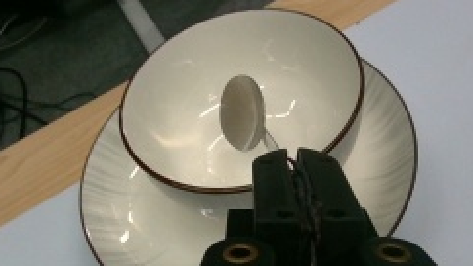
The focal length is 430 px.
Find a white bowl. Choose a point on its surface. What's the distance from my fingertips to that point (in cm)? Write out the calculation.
Where the fingertips would meet: pixel (290, 179), depth: about 11.2 cm
White bowl: pixel (276, 45), depth: about 22.7 cm
Ahead = object depth - fingertip depth = 22.7 - 11.2 = 11.5 cm
Right of the fingertips: about 0.3 cm
Down from the fingertips: about -7.0 cm
Distance = sqrt(ahead^2 + right^2 + down^2) = sqrt(11.5^2 + 0.3^2 + (-7.0)^2) = 13.5 cm
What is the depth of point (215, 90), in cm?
23.8
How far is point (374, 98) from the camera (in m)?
0.232
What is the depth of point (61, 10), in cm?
137.7
